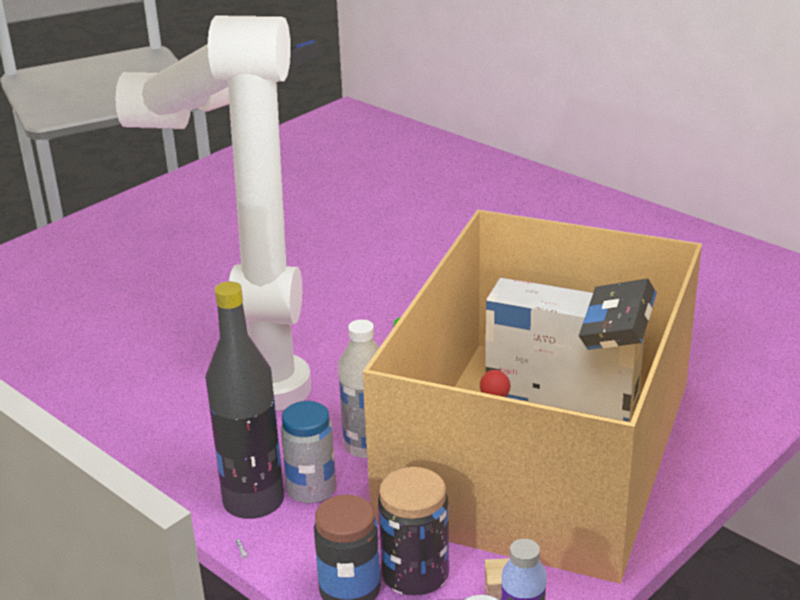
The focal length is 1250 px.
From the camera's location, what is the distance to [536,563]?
1274 mm

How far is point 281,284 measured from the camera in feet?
5.24

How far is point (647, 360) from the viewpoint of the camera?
170.0 cm

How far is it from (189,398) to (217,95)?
1.380 feet

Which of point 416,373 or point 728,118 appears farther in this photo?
point 728,118

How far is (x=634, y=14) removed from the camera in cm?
202.5

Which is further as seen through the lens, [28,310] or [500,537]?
[28,310]

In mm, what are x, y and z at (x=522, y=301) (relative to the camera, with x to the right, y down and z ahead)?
(158, 2, 1612)

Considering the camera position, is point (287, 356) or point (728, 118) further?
point (728, 118)

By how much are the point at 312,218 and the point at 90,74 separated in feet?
4.21

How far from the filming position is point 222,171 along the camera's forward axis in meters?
2.31

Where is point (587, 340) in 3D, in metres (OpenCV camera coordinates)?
(0.231, 0.050, 1.542)

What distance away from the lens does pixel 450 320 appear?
5.367 ft

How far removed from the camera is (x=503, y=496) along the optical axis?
54.58 inches

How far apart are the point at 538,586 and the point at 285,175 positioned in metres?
1.19

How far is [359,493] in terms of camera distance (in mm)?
1532

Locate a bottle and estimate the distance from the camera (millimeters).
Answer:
(523, 573), 1274 millimeters

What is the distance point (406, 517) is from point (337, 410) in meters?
0.38
